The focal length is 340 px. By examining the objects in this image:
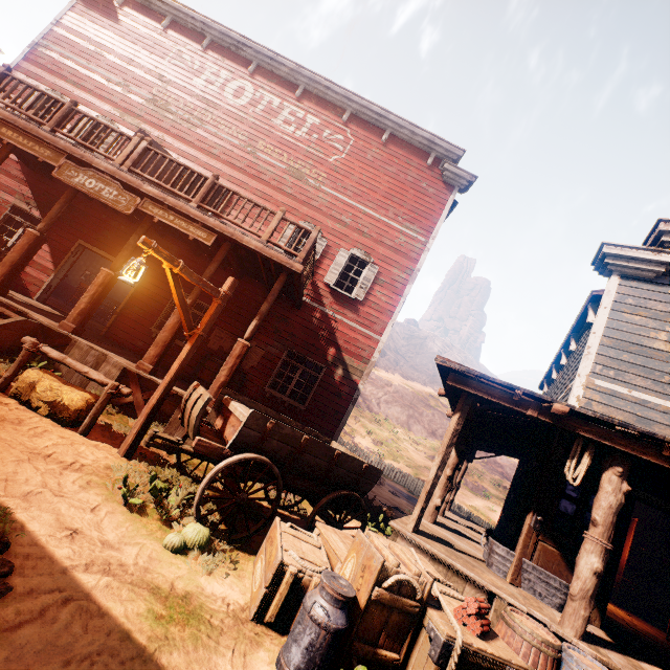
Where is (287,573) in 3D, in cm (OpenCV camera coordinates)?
(-47, 235, 330)

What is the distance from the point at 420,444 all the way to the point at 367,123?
34661mm

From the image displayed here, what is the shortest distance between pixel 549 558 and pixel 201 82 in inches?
668

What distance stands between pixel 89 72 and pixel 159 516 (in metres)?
15.6

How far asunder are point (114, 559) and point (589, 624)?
694cm

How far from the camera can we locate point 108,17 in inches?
494

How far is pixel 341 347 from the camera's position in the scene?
10977 millimetres

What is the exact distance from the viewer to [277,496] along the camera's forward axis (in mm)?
4688

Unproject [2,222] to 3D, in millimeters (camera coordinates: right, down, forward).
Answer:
(-10643, -3603, 10727)

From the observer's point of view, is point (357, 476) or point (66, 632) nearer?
point (66, 632)

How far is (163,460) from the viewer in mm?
5750

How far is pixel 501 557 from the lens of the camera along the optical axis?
5.52m

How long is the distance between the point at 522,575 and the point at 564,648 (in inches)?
62.9

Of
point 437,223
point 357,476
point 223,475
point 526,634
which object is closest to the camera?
point 526,634

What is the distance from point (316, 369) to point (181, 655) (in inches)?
337

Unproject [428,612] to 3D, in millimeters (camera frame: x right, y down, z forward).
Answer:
(908, 2695, 3248)

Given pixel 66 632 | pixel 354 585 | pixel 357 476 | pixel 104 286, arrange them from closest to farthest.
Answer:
1. pixel 66 632
2. pixel 354 585
3. pixel 357 476
4. pixel 104 286

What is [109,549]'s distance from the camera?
10.5ft

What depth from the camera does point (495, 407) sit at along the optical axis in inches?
240

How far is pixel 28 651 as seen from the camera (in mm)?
2021

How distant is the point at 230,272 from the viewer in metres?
11.1

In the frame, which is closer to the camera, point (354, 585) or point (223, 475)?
point (354, 585)

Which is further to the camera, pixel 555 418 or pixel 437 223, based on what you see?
pixel 437 223
